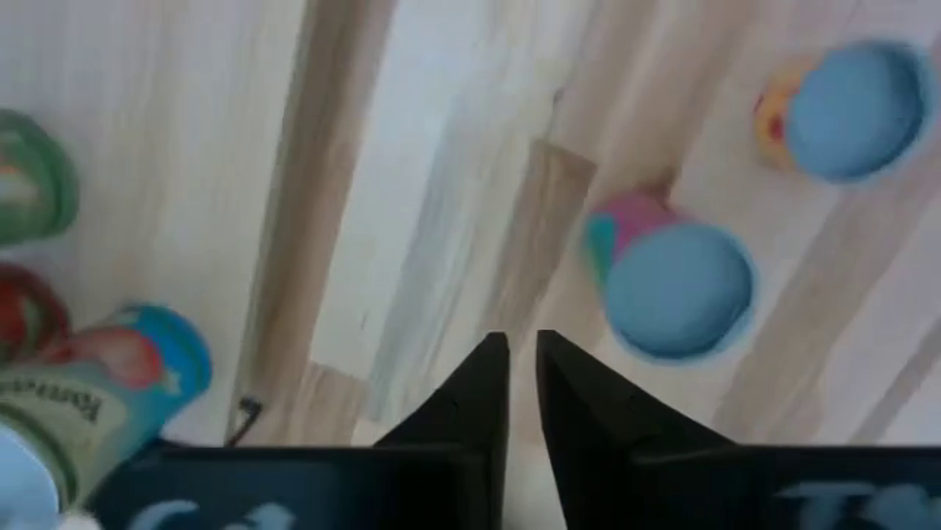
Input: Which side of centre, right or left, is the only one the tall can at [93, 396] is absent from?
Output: right
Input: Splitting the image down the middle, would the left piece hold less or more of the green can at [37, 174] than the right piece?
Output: more
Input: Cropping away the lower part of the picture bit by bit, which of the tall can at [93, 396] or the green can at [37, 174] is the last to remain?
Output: the green can
